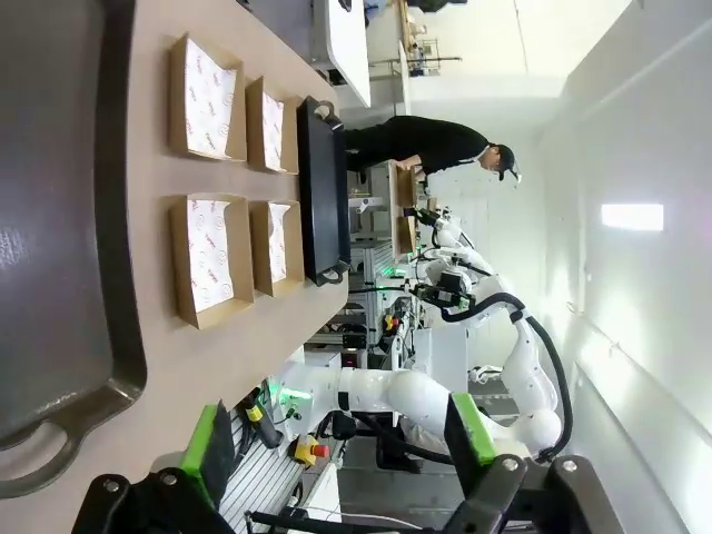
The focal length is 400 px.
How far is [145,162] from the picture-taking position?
365mm

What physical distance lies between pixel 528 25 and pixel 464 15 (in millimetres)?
667

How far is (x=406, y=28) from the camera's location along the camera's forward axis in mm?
3404

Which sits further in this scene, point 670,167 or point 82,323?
point 670,167

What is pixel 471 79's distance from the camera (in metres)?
3.683

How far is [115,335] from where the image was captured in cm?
31.4

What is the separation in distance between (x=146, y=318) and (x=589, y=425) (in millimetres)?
3968

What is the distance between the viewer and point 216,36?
47.5cm

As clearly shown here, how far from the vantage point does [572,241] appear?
3723mm

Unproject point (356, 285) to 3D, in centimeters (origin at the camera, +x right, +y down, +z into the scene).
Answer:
(4.6, 6.7, 255.7)

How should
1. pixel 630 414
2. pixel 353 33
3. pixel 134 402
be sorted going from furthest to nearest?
1. pixel 630 414
2. pixel 353 33
3. pixel 134 402

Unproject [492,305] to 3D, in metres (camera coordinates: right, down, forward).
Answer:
(0.363, 0.078, 0.979)

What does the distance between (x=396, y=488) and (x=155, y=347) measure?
161.93 inches

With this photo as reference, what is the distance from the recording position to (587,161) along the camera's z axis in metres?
3.288

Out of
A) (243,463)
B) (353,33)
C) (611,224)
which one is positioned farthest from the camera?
(611,224)

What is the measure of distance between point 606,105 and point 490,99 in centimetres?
128.3

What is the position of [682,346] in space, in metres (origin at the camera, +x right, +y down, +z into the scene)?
(2.041, 0.440, 1.840)

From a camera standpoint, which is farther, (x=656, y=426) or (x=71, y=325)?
(x=656, y=426)

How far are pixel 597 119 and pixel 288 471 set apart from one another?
3.634 m

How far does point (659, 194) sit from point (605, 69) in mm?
1301

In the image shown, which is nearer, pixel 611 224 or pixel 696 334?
pixel 696 334

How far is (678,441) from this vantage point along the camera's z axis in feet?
5.627

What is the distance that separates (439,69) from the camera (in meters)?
3.760
